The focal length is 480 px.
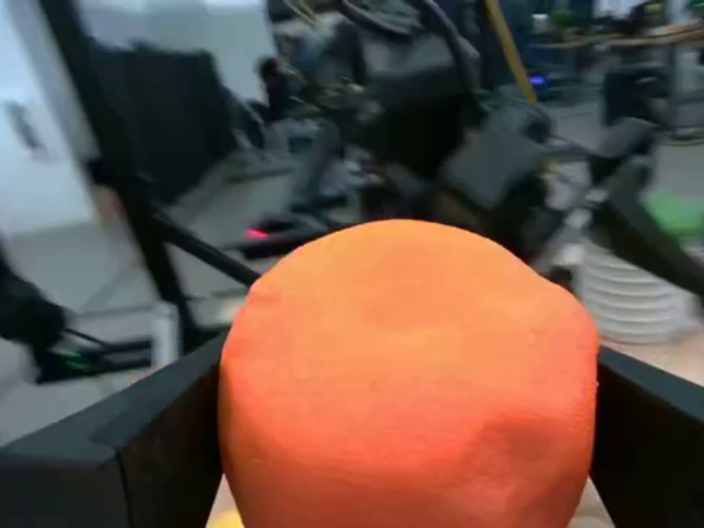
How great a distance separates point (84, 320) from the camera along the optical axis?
289.6cm

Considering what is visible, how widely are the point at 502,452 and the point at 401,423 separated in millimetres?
15

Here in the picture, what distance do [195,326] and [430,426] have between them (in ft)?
2.304

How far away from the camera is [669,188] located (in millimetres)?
3004

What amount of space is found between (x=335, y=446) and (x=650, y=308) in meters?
0.594

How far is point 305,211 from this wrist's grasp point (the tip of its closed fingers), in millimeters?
993

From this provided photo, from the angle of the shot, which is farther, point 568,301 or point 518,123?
point 518,123

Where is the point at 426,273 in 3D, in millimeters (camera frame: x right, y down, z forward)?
(13, 2, 84)

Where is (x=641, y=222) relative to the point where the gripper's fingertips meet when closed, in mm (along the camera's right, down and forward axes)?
(140, -41, 137)

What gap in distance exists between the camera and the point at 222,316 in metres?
0.833

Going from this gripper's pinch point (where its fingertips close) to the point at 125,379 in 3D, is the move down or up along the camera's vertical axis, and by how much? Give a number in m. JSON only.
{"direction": "down", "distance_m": 0.166}

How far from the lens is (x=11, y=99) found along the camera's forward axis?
14.316ft

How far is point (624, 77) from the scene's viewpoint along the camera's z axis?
4.209m

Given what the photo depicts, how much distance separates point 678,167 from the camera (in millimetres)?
3326

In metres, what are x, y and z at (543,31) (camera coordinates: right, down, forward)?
(2.113, -2.564, 5.183)

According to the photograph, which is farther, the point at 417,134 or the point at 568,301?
the point at 417,134

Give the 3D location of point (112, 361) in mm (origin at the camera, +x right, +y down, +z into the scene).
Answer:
(-382, 156, 756)

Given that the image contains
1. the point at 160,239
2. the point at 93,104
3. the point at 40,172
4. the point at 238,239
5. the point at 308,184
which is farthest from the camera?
the point at 40,172

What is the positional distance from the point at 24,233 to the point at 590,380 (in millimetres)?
5775

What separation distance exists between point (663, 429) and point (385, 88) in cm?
23.9

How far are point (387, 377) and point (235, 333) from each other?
3.0 cm

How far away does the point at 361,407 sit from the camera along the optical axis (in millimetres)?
70

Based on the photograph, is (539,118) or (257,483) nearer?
(257,483)

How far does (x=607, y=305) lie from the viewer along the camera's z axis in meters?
0.572

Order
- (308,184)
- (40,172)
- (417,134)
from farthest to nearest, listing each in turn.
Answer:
(40,172)
(308,184)
(417,134)

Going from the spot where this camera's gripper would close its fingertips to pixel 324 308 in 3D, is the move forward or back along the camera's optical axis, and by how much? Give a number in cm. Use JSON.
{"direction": "back", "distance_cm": 2.9}

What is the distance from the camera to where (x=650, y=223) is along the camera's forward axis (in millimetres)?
245
